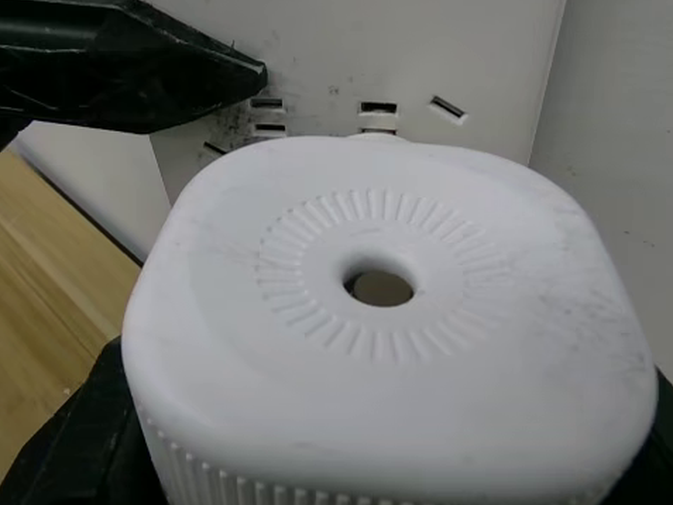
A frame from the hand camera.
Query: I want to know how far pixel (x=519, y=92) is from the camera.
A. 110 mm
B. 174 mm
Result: A
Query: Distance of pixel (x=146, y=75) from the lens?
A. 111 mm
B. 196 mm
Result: A
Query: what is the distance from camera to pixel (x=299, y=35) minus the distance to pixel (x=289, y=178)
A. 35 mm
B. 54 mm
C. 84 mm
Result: A
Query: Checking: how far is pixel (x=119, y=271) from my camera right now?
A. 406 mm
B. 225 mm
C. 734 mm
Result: A
